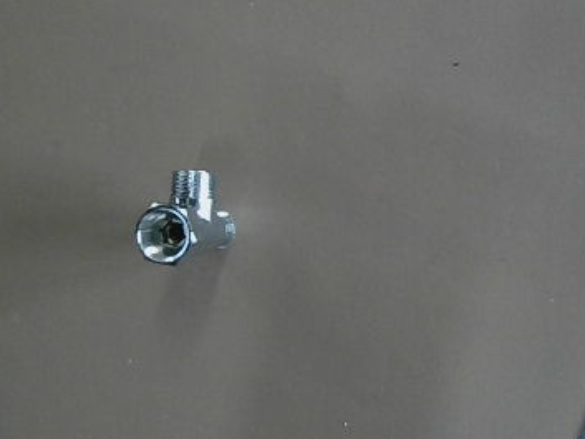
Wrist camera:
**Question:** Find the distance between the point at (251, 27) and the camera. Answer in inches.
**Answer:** About 14.4 in from the camera.

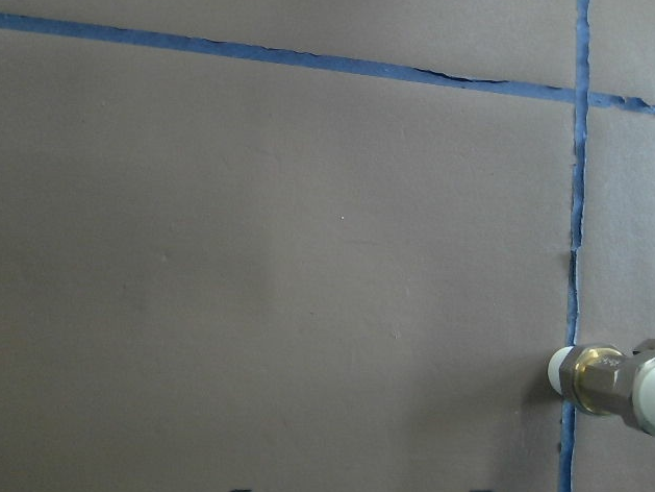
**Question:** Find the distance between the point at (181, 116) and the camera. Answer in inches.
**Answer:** About 11.9 in from the camera.

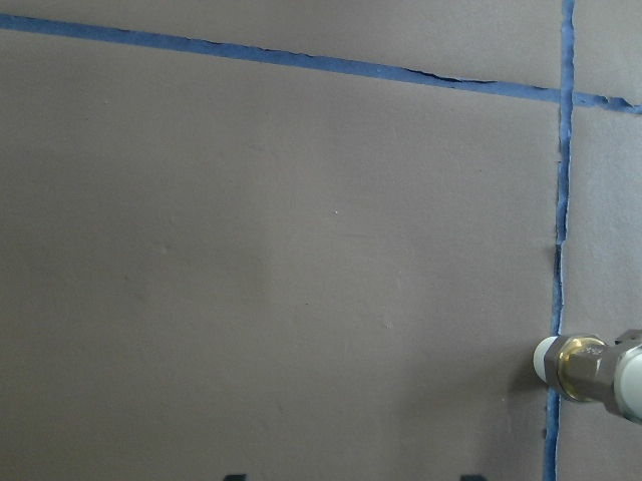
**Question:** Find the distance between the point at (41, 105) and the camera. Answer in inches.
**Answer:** About 11.6 in from the camera.

